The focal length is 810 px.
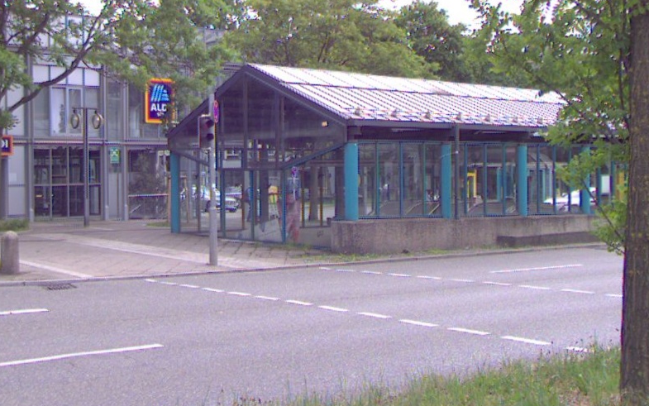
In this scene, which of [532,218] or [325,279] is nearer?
[325,279]

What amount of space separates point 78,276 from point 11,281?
3.87 ft

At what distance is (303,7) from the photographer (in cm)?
3472

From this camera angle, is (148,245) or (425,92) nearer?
(148,245)

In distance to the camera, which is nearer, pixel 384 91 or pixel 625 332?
pixel 625 332

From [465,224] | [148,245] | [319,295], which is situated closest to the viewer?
[319,295]

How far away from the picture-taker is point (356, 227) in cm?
1878

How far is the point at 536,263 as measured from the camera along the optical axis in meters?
16.3

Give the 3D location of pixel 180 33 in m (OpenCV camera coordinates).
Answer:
(-4.72, -5.34, 26.16)

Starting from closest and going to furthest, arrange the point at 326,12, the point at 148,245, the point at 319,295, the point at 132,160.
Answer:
the point at 319,295
the point at 148,245
the point at 326,12
the point at 132,160

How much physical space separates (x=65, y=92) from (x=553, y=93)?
2854 centimetres

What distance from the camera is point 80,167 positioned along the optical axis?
26.7 m

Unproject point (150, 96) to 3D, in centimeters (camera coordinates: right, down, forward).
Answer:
(-736, -435, 3377)

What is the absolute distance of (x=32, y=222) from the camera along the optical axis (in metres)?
24.9

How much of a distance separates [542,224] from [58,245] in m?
14.1

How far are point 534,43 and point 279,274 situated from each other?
8693mm

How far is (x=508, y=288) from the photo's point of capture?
12.0 metres

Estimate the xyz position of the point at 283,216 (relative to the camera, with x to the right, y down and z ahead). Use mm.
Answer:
(-1097, 322, 21230)

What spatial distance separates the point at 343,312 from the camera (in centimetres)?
965

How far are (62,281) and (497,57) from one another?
32.4ft

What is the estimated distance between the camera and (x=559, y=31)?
5.63 metres

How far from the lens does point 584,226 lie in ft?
16.2

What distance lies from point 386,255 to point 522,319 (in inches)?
359
